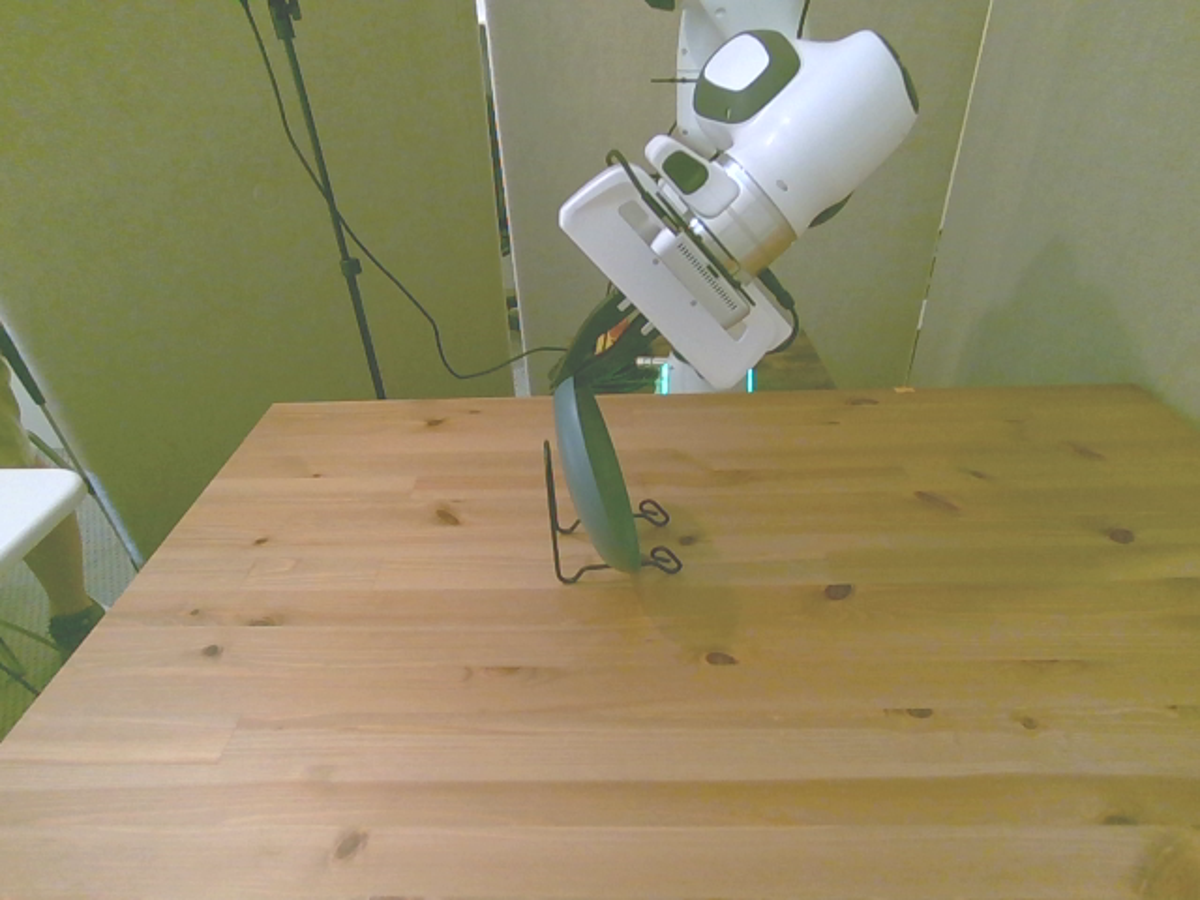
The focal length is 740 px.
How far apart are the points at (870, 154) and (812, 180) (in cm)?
4.4
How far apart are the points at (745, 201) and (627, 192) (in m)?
0.087
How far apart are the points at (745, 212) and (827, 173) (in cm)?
6.3
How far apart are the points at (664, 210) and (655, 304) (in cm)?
7.2
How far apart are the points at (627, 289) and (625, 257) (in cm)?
2.5
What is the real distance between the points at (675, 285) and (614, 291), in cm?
4.9
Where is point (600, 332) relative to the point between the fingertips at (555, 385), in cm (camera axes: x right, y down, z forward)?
3.8, -4.0, -2.9
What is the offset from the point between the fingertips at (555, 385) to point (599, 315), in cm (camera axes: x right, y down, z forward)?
3.7, -5.3, -3.2
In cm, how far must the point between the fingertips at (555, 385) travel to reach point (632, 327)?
8.4
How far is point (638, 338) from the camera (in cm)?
60.1
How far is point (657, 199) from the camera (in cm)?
54.2
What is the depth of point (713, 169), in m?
0.543
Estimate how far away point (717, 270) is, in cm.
56.3
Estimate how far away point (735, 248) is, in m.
0.542
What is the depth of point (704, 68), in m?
0.591
